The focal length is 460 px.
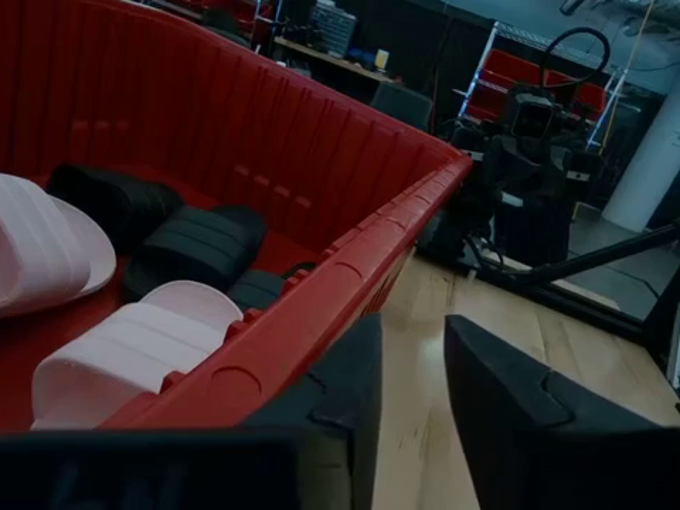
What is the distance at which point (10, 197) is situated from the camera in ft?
0.991

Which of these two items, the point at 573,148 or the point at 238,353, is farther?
the point at 573,148

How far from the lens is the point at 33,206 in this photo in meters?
0.315

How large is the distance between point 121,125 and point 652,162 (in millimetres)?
5323

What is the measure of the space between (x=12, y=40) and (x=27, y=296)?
10.19 inches

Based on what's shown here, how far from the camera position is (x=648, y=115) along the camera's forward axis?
4.476m

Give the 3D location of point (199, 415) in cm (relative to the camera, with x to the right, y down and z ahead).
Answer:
(-2.5, 2.9, 8.4)

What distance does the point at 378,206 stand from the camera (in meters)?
0.543

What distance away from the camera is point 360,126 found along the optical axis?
0.535 metres

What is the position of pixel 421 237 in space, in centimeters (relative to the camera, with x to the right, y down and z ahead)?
(13.7, -2.9, 75.8)

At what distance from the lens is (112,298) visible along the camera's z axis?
15.33 inches

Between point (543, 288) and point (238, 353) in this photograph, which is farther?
point (543, 288)

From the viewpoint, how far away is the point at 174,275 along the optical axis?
391mm

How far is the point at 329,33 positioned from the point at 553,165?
3.601 metres

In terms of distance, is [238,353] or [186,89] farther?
[186,89]

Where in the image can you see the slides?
(128, 354)

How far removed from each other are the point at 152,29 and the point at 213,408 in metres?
0.590

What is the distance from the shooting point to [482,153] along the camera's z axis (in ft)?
1.839
